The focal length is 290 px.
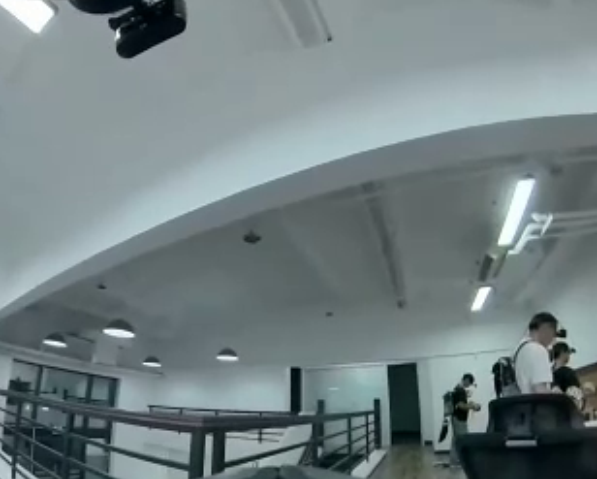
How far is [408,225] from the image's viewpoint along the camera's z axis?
3.78 metres

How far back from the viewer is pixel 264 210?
164.1 cm

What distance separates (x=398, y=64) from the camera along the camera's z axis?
5.126ft

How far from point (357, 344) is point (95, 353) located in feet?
18.82

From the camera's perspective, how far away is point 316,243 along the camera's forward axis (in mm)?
4116

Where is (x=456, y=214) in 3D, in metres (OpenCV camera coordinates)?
(1.989, -0.382, 3.555)

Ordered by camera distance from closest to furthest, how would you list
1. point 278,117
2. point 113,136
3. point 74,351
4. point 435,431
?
point 278,117, point 113,136, point 435,431, point 74,351

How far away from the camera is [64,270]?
216.1 cm

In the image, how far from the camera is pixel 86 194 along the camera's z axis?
2.49 m

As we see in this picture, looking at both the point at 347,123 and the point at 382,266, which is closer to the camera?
the point at 347,123

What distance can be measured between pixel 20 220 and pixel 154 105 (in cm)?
269.1

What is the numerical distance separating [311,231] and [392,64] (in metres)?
2.50

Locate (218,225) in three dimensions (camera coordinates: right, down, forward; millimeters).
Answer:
(-484, -92, 1750)

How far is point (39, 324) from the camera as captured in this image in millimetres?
4904

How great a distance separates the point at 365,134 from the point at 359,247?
293.0cm

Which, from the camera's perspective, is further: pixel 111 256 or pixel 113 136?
pixel 113 136

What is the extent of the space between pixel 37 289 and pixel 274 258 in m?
3.14

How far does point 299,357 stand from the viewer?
5279mm

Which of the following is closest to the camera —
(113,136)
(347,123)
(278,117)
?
(347,123)

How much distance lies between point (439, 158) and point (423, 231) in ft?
9.14

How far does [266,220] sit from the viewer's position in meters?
3.65

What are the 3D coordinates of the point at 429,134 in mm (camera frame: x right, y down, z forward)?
(555, -464, 1226)

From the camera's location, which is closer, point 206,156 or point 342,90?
point 342,90
